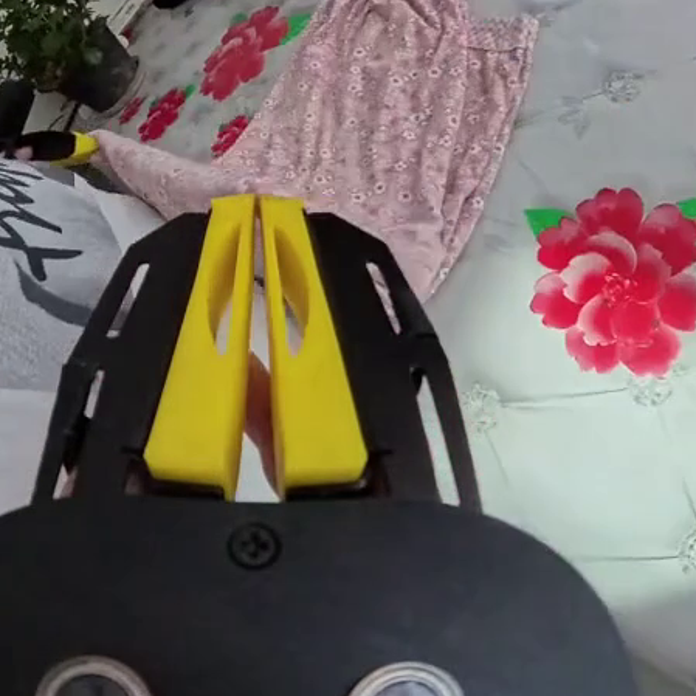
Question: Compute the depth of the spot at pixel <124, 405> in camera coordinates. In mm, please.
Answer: It's 67 mm away.

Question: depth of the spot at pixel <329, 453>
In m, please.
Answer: The camera is 0.069 m from the spot at pixel <329, 453>.

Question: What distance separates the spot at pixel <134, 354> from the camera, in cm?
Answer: Estimated at 7.3 cm.

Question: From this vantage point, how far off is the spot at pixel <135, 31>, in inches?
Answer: It's 37.5 in away.

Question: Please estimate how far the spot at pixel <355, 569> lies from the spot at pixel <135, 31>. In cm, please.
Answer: About 145.5 cm, straight-line.

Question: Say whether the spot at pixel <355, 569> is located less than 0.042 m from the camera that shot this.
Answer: no

